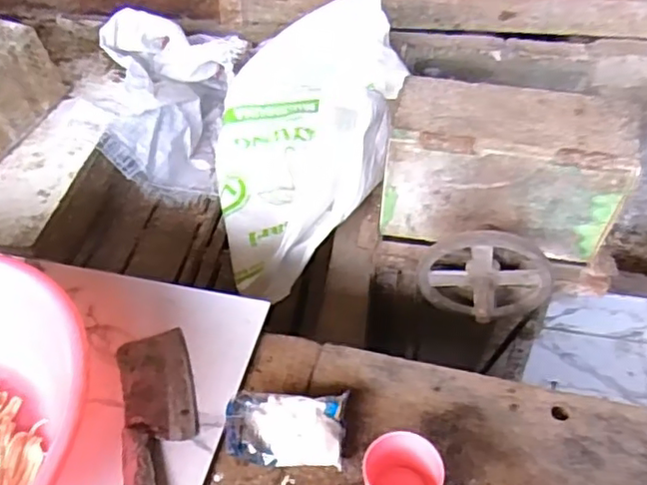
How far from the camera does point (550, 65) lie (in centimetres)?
164.6

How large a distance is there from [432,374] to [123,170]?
3.169 ft

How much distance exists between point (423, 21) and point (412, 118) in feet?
2.790

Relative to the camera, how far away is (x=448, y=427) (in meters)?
0.702

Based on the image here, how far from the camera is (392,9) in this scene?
1.663m

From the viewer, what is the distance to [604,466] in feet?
2.188

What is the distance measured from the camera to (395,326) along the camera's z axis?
46.78 inches

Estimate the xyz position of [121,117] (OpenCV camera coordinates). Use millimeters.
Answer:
(-444, -274, 1390)

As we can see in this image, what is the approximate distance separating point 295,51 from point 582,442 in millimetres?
1097

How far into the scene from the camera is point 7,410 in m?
0.702

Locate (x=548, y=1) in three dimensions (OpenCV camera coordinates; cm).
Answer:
(56.4, -60.4, 163.6)

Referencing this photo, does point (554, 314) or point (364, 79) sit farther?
point (554, 314)

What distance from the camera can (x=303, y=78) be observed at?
145.7cm

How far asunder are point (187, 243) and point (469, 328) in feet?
2.116

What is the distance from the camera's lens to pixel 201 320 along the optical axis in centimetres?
78.4

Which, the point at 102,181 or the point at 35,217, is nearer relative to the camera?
the point at 35,217

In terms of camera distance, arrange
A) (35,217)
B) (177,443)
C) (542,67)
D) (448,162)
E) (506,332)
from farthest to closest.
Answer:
(542,67) → (35,217) → (506,332) → (448,162) → (177,443)

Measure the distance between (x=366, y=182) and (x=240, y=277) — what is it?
305 millimetres

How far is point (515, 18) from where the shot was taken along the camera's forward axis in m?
1.664

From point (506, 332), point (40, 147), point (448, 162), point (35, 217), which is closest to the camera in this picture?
point (448, 162)

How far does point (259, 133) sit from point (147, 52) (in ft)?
1.370

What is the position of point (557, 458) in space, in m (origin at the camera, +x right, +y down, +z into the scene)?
(0.249, 0.231, 0.672)

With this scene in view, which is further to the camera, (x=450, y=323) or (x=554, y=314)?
(x=554, y=314)
